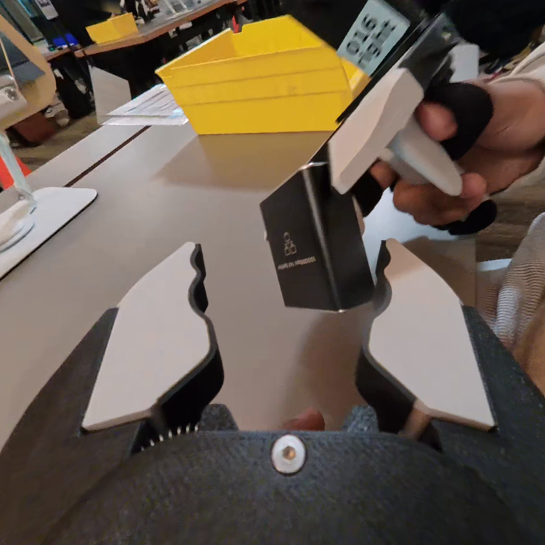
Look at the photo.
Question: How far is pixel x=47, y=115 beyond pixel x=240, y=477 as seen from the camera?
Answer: 157.2 inches

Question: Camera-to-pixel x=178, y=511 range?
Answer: 1.8 inches

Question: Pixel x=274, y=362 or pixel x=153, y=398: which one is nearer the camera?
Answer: pixel x=153, y=398

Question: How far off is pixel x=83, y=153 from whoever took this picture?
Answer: 23.0 inches

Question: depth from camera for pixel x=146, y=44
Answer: 85.3 inches

